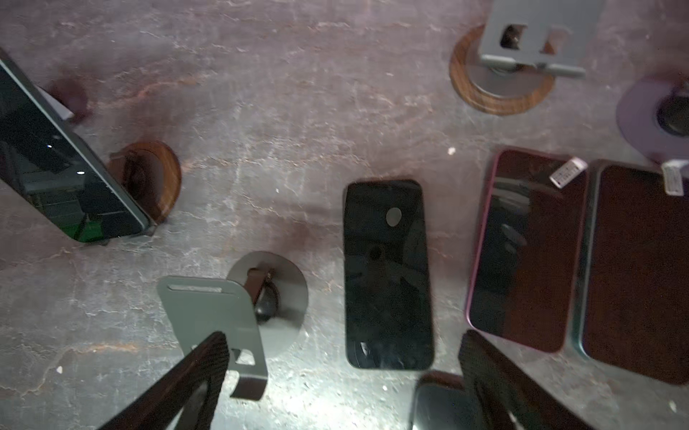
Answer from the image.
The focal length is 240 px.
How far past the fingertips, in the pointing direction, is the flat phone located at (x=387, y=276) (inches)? 3.8 inches
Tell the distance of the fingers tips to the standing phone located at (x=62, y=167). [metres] 0.236 metres
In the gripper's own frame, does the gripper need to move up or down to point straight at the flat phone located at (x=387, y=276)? down
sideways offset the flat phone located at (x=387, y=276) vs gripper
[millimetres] right: 42 millimetres
